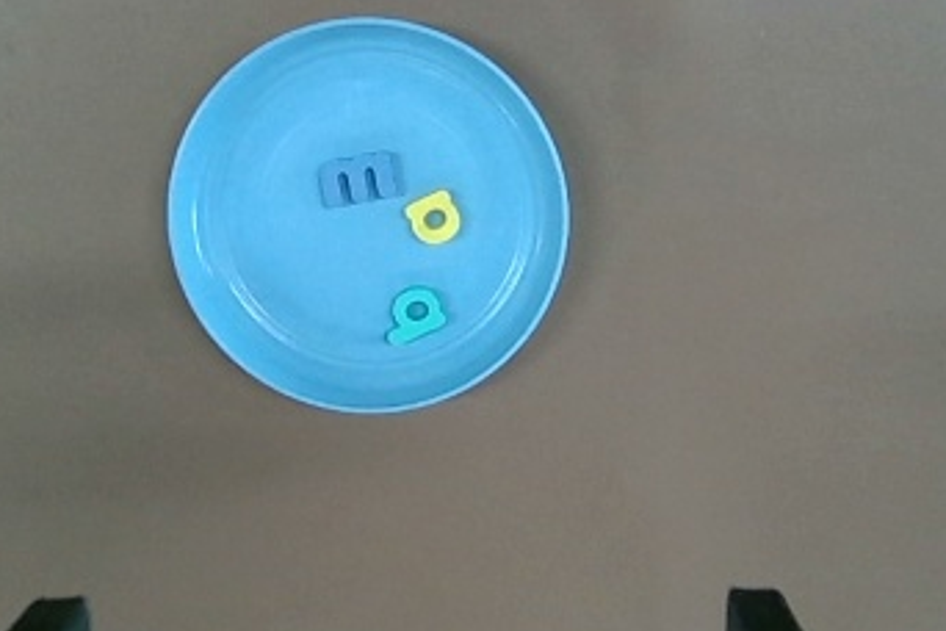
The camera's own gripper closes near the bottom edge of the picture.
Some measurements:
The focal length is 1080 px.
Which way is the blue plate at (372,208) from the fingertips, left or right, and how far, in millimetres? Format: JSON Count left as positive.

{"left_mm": 46}

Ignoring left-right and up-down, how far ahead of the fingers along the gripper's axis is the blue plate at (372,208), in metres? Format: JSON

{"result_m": 0.389}

